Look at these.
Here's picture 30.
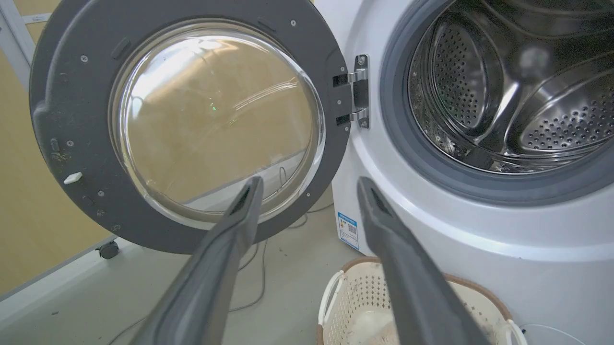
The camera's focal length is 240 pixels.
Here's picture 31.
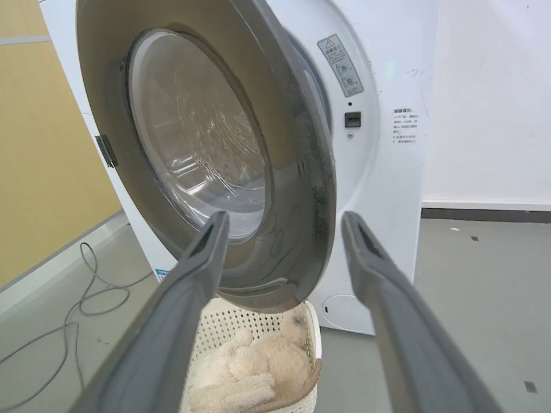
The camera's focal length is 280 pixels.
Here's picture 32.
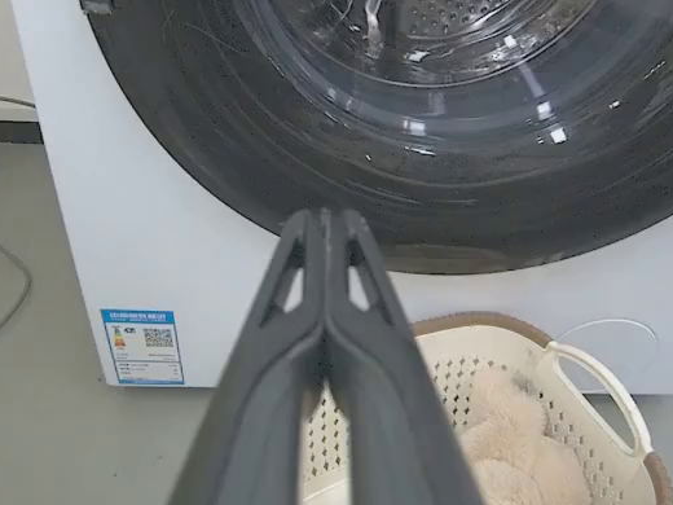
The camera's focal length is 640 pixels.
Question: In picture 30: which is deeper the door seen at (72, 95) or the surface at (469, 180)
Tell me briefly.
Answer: The surface at (469, 180) is deeper.

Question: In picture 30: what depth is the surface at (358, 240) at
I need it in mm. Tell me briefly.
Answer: 657 mm or so.

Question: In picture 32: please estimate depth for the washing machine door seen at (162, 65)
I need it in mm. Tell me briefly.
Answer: Around 412 mm.

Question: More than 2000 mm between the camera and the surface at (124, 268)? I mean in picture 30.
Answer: no

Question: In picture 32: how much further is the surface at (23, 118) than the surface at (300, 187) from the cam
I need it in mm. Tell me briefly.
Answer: Roughly 589 mm farther from the camera.

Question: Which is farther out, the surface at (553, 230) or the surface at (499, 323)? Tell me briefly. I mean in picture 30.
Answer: The surface at (499, 323), by depth.

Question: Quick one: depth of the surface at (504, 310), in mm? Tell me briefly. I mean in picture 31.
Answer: Roughly 620 mm.

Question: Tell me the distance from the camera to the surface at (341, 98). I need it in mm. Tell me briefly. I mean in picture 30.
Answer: It's roughly 431 mm from the lens.

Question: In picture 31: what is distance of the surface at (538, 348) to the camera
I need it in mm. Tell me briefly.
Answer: About 533 mm.

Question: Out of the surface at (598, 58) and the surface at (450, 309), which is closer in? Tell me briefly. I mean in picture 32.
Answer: The surface at (598, 58) is closer to the camera.

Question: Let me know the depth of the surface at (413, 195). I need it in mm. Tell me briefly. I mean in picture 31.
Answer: Roughly 408 mm.

